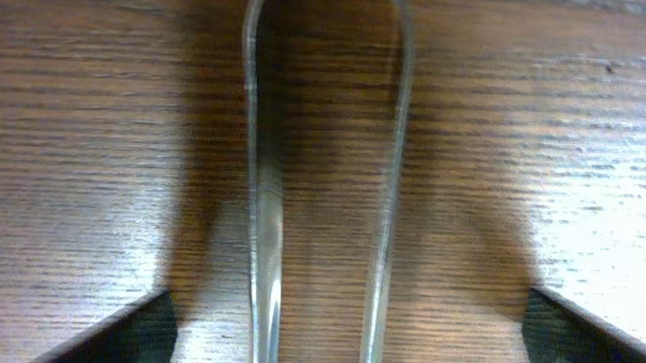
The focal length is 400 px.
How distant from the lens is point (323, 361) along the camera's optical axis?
107 mm

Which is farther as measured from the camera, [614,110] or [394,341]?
[394,341]

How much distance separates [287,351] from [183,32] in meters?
0.080

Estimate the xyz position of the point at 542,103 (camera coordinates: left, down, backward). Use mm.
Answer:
(-40, -14, -71)

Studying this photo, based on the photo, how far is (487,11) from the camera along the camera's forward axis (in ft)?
0.211

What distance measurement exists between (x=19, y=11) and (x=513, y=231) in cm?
10.1

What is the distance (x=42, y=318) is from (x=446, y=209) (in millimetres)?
102

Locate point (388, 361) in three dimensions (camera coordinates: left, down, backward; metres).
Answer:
(-0.017, 0.047, -0.106)

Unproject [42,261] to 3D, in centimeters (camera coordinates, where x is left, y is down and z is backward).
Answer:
(6.4, 1.8, -9.7)

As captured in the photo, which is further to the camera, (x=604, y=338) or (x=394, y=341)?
(x=394, y=341)

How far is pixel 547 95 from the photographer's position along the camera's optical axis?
7.0cm

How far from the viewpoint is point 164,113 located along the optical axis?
0.077 meters

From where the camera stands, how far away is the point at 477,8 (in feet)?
0.210

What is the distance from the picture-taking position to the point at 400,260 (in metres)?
0.090

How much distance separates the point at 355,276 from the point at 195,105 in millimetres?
50

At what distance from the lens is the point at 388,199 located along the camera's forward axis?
0.083m

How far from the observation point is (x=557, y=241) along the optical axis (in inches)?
3.34

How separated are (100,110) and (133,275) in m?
0.040

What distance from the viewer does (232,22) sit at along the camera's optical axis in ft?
0.225

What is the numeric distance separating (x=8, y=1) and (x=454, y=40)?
7.5 centimetres
